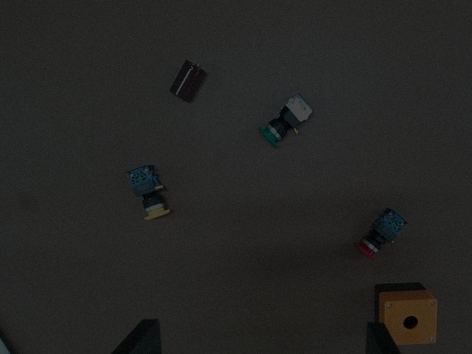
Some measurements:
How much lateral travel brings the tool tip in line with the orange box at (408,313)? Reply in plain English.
18.7 cm to the right or so.

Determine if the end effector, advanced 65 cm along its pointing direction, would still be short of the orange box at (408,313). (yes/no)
no

